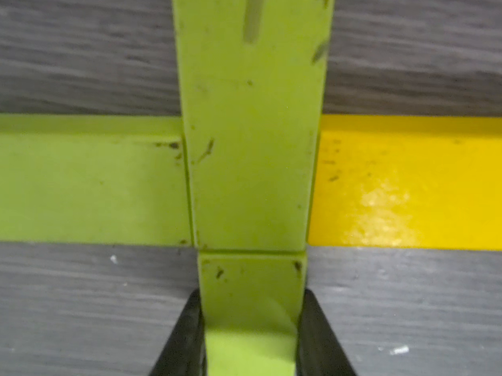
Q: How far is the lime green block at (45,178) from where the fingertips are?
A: 7.3 cm
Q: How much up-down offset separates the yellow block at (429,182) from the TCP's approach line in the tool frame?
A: up by 5.5 cm
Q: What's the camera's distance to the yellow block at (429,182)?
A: 6.1 cm
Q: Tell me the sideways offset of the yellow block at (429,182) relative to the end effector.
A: right by 4.2 cm
